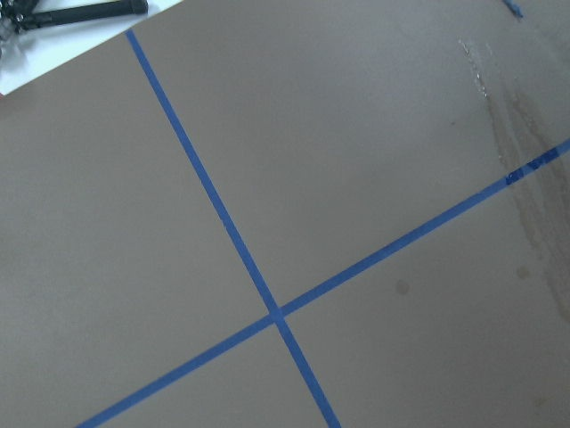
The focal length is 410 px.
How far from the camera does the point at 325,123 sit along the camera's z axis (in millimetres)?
454

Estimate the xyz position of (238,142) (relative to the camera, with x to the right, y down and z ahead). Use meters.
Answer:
(-0.052, -0.082, 0.457)

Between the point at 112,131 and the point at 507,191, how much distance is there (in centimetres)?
43.1

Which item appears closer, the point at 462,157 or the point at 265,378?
the point at 265,378

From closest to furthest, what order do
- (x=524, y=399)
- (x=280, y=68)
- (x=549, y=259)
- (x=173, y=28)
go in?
(x=524, y=399)
(x=549, y=259)
(x=280, y=68)
(x=173, y=28)

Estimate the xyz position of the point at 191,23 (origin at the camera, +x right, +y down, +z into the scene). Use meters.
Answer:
(-0.117, -0.238, 0.511)

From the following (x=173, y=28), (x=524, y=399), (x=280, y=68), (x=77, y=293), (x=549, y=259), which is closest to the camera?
(x=524, y=399)

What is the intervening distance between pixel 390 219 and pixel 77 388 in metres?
0.35

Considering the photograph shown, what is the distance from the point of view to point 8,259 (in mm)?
443

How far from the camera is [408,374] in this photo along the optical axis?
0.37 meters

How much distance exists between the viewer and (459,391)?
14.30 inches

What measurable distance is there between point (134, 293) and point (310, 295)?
0.18 metres

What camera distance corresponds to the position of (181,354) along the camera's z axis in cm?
39.6

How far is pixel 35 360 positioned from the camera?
1.339 feet

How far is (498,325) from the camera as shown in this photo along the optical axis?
376mm

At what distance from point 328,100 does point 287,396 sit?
1.012 ft

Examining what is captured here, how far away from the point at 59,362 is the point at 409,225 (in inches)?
14.58

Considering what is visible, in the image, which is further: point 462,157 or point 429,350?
point 462,157

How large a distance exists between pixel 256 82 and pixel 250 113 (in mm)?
41

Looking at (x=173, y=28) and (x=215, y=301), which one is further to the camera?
(x=173, y=28)

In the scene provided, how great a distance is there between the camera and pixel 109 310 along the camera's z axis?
0.42 metres

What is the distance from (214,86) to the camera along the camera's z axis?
1.578ft

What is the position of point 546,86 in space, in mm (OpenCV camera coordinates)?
(279, -139, 441)
